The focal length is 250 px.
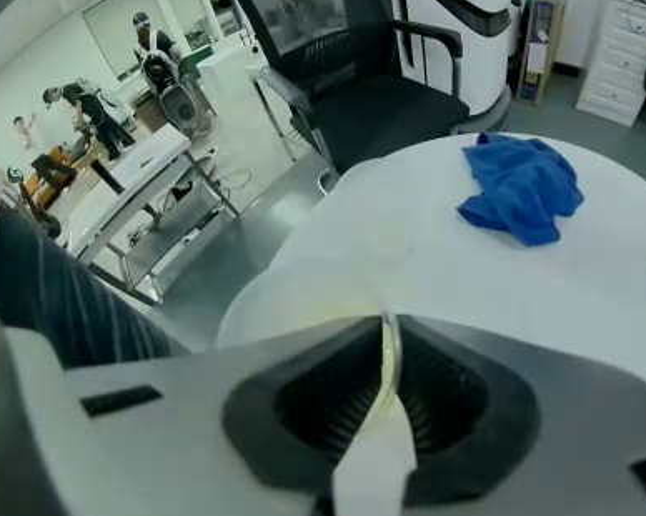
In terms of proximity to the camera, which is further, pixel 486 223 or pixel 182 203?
pixel 182 203

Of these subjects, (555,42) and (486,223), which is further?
(555,42)

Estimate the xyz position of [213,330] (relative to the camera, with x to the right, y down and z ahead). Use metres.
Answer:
(-0.482, 0.326, 1.140)

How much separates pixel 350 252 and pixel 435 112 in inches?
25.17

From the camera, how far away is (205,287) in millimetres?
1269

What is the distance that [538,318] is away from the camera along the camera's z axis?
0.152m

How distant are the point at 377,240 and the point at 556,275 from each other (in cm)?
16.8

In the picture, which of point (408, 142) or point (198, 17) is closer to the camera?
point (408, 142)

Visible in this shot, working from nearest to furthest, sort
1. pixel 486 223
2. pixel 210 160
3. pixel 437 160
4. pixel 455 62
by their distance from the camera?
pixel 486 223 < pixel 437 160 < pixel 455 62 < pixel 210 160

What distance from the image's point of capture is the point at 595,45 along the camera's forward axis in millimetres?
503

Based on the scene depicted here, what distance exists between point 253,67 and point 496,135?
4.893 feet

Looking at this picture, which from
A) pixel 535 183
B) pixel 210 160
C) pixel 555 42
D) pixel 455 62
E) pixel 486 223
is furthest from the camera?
pixel 210 160

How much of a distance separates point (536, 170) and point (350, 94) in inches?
32.42

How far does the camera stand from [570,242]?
159 millimetres

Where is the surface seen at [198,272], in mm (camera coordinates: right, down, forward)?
(-646, 91, 1335)

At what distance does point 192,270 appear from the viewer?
53.57 inches

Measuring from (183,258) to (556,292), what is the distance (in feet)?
5.257

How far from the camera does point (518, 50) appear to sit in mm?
865

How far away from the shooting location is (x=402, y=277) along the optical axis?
0.704ft

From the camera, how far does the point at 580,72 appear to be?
2.766ft

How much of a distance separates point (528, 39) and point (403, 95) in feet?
3.215

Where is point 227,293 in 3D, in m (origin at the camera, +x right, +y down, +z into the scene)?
(-0.440, 0.172, 1.199)

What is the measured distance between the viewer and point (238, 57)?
8.671 ft
